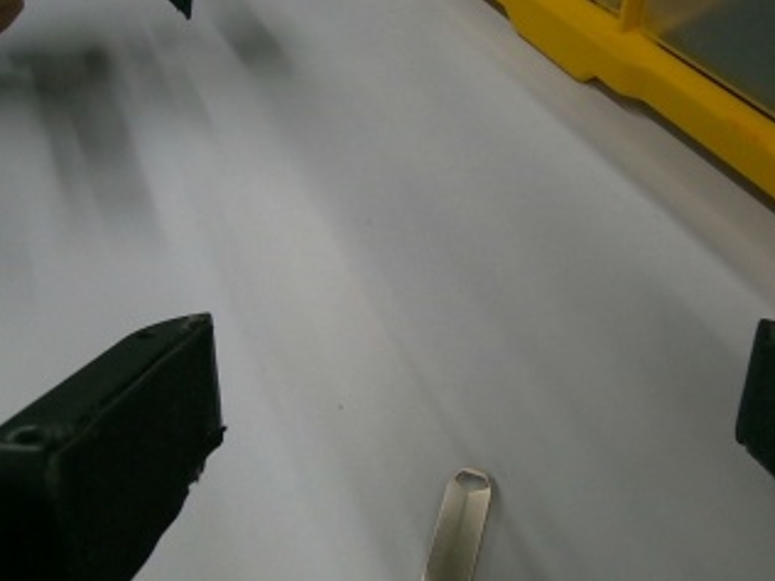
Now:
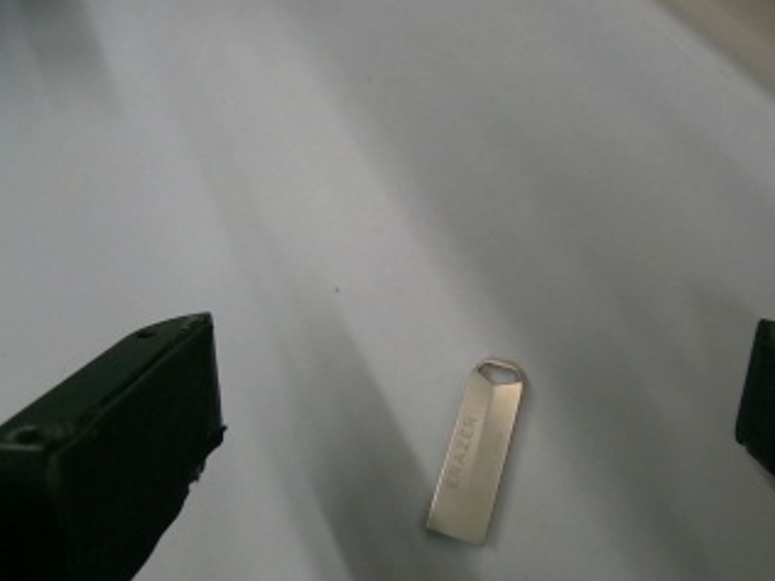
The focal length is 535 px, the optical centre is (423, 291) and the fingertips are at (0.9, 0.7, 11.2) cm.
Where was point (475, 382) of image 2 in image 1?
[452, 489]
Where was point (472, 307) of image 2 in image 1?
[450, 421]
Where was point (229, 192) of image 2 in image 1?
[251, 318]
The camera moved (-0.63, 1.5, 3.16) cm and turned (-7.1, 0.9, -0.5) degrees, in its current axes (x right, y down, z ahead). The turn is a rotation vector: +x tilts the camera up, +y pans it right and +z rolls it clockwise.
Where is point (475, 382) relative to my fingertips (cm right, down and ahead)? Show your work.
In image 1: (452, 489)
Lens distortion: small
With the camera's turn undone = (452, 489) rotated by (7.1, -0.9, 0.5) degrees = (441, 417)
Disparity in y = 417 - 382 = 35 px
Pixels from centre = 417 - 291 = 126 px
Depth = (focal length * move down - pixels from centre * move ahead) / disparity = (535 * 1.5 - 126 * 3.16) / 35 = (802.5 - 398.16) / 35 = 404.34 / 35 = 11.6 cm
Right of the camera = (x - centre x) * depth / focal length = (475 - 423) * 11.6 / 535 = 1.1 cm
Down from the camera = (y - centre y) * depth / focal length = (382 - 291) * 11.6 / 535 = 2.0 cm
Offset = (right, down, depth) - fingertips = (1.1, 2.0, 11.6) - (0.9, 0.7, 11.2) = (0.2, 1.3, 0.4) cm
Between the fingers? maybe
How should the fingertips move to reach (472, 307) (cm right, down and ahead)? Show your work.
In image 1: (450, 421)
Lens distortion: small
With the camera's turn undone = (450, 421) rotated by (7.1, -0.9, 0.5) degrees = (440, 353)
Disparity in y = 353 - 307 = 46 px
Pixels from centre = 353 - 291 = 62 px
Depth = (focal length * move down - pixels from centre * move ahead) / disparity = (535 * 1.5 - 62 * 3.16) / 46 = (802.5 - 195.92) / 46 = 606.58 / 46 = 13.2 cm
Right of the camera = (x - centre x) * depth / focal length = (472 - 423) * 13.2 / 535 = 1.2 cm
Down from the camera = (y - centre y) * depth / focal length = (307 - 291) * 13.2 / 535 = 0.4 cm
Offset = (right, down, depth) - fingertips = (1.2, 0.4, 13.2) - (0.9, 0.7, 11.2) = (0.3, -0.3, 2.0) cm
Between the fingers? no
